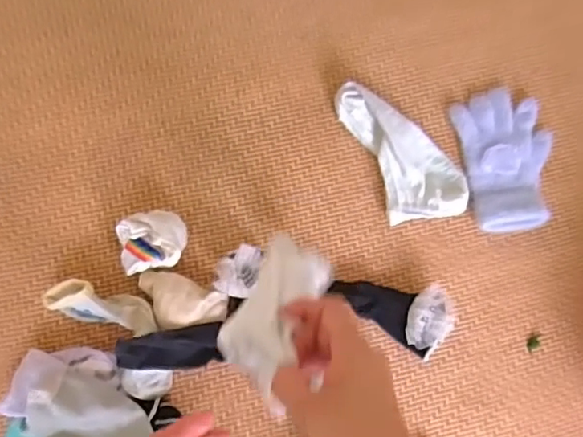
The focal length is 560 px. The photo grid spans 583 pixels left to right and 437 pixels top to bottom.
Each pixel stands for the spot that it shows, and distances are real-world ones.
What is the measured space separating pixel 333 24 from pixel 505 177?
241 mm

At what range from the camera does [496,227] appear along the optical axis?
22.37 inches

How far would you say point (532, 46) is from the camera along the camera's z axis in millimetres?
624

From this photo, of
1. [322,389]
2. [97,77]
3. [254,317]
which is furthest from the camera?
[97,77]

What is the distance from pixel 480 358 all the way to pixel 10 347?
1.521 feet

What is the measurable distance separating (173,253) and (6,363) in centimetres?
19.2

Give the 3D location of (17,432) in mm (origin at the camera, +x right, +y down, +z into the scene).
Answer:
(-249, 195, 509)

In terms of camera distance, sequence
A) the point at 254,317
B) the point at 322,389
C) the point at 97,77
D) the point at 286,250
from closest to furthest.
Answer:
the point at 322,389, the point at 254,317, the point at 286,250, the point at 97,77

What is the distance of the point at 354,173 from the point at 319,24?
0.161 meters

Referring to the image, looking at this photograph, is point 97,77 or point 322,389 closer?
point 322,389

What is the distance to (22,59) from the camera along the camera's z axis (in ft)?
1.819

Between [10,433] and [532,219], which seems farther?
[532,219]

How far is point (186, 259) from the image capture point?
55.6 cm

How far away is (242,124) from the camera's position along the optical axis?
1.888 feet

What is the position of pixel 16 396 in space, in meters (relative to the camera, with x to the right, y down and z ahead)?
(-0.245, 0.159, 0.499)

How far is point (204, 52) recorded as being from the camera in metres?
0.574

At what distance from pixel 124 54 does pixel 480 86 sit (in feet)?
1.228

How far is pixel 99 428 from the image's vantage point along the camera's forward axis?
486 millimetres

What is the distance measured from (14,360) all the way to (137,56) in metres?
0.319

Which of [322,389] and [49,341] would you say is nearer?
[322,389]

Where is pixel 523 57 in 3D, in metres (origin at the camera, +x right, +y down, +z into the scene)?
(0.255, -0.177, 0.617)

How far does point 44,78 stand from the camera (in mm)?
556

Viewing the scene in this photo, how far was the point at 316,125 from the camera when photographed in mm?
585
